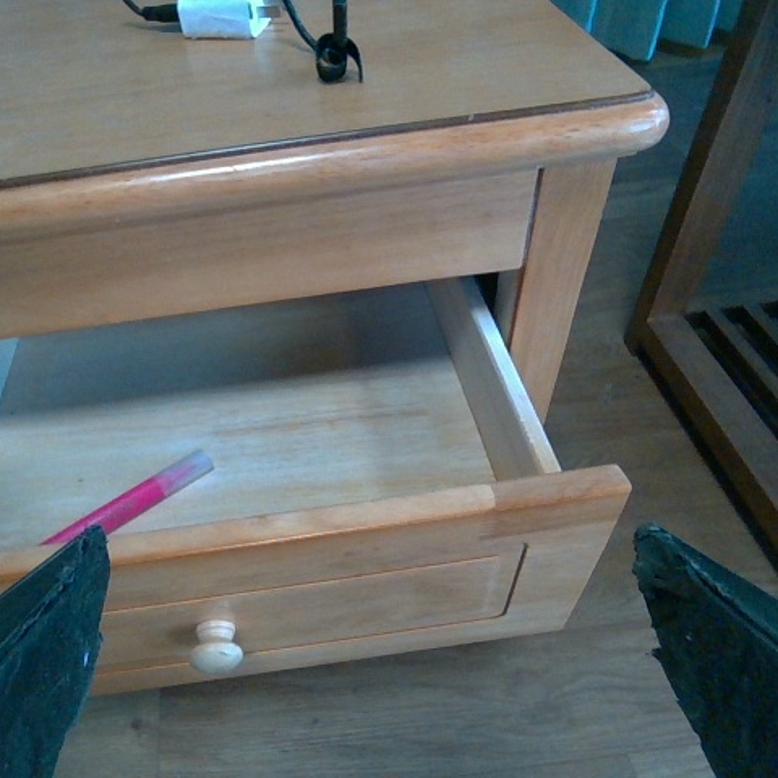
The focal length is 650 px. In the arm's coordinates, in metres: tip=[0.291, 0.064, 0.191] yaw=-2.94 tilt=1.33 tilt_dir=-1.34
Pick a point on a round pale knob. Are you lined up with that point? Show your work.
Round pale knob: at (216, 645)
Where the gripper would land if it went straight down: (373, 662)
Gap right in the image ≈ -0.074 m
Gap up in the image ≈ 0.076 m
Image right, in the arm's axes = (cos(yaw), sin(yaw)) = (cos(-2.94), sin(-2.94)) = (-0.980, -0.200)
Image up, in the arm's axes = (-sin(yaw), cos(yaw)) = (0.200, -0.980)
Move = gap right · image right + gap up · image up = -0.074 · (-0.980, -0.200) + 0.076 · (0.200, -0.980) = (0.088, -0.060) m
Target = tip + move = (0.291, 0.064) + (0.088, -0.060) = (0.379, 0.004) m
Distance to move = √(0.088² + (-0.060)²) = 0.107 m
Lined up (within 0.02 m)? 0.107 ≥ 0.02, so no
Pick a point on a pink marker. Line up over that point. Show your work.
Pink marker: at (128, 500)
Where the gripper would land if it went straight down: (373, 662)
Gap right in the image ≈ -0.146 m
Gap up in the image ≈ 0.184 m
Image right, in the arm's axes = (cos(yaw), sin(yaw)) = (cos(-2.94), sin(-2.94)) = (-0.980, -0.200)
Image up, in the arm's axes = (-sin(yaw), cos(yaw)) = (0.200, -0.980)
Move = gap right · image right + gap up · image up = -0.146 · (-0.980, -0.200) + 0.184 · (0.200, -0.980) = (0.180, -0.151) m
Target = tip + move = (0.291, 0.064) + (0.180, -0.151) = (0.471, -0.087) m
Distance to move = √(0.180² + (-0.151)²) = 0.235 m
Lined up already (within 0.02 m)? 0.235 ≥ 0.02, so no
